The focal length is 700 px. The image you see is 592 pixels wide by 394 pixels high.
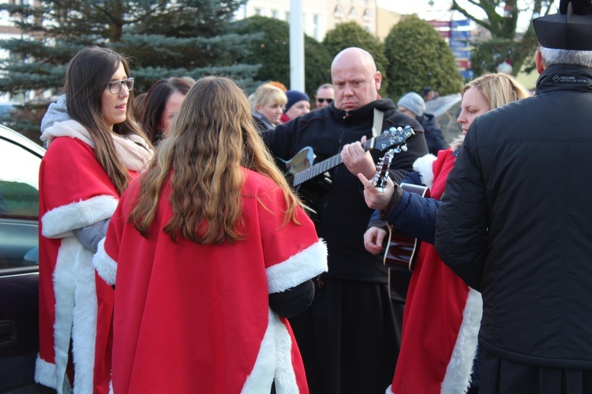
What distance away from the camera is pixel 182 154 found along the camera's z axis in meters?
2.50

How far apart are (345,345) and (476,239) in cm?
191

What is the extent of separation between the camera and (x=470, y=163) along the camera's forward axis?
2410 millimetres

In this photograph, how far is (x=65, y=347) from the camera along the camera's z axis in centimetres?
317

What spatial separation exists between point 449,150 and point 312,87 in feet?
45.4

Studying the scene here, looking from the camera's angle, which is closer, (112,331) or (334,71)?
(112,331)

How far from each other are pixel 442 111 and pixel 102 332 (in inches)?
414

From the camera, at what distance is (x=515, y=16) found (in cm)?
2222

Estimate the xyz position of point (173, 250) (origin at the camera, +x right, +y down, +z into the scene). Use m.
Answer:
(-0.43, 0.19, 2.46)

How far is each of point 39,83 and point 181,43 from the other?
2201 mm

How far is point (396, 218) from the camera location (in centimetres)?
304

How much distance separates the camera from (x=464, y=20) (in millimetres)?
24312

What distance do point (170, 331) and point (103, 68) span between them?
1531mm

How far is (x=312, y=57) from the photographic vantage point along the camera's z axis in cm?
1714

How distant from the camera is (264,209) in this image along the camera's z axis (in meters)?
2.48

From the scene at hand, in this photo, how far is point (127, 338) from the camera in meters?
2.56

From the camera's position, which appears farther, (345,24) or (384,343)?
(345,24)

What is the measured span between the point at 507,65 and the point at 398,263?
61.7 ft

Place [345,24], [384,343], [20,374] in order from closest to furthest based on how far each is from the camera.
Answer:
[20,374] < [384,343] < [345,24]

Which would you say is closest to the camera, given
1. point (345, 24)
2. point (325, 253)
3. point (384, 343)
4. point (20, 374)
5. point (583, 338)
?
point (583, 338)

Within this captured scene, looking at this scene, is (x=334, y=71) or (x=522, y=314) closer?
(x=522, y=314)

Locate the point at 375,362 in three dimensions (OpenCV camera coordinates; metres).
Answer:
(0.47, 0.97, 4.10)

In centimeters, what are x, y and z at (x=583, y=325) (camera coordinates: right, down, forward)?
(92, 41, 223)
